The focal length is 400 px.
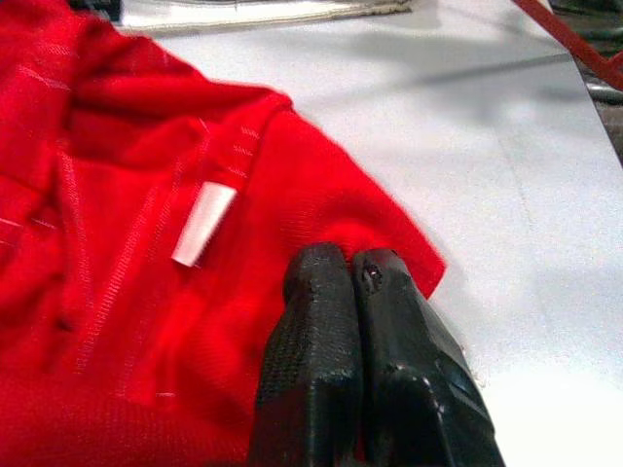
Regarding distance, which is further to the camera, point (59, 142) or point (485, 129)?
point (485, 129)

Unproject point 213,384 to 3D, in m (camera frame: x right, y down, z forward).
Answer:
(-0.025, 0.037, 0.095)

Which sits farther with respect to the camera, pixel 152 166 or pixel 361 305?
pixel 152 166

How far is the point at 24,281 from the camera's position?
11.9 cm

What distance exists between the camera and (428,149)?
17.1cm

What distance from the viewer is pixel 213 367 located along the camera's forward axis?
0.319 ft

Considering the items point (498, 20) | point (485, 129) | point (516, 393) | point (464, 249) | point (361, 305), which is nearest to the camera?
point (361, 305)

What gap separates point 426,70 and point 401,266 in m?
0.16

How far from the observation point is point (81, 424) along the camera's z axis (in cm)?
7.8

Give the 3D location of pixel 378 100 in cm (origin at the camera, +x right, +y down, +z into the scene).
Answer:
(3.0, -6.4, 19.2)

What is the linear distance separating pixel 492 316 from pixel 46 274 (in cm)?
14.2

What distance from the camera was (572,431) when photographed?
10.6 cm

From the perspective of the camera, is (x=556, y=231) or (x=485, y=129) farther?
(x=485, y=129)

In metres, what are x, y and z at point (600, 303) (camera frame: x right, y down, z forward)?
(0.092, 0.023, 0.127)

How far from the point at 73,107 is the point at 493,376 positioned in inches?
7.02

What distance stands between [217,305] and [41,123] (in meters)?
0.10

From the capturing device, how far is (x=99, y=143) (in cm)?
15.6

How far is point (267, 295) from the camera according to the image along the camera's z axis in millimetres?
112

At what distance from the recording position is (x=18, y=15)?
0.19 m

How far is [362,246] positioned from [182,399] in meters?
0.06

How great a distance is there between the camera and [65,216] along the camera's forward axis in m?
0.13

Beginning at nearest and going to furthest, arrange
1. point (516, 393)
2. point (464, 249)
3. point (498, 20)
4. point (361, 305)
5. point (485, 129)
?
1. point (361, 305)
2. point (516, 393)
3. point (464, 249)
4. point (485, 129)
5. point (498, 20)

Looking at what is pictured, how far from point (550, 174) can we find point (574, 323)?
66mm
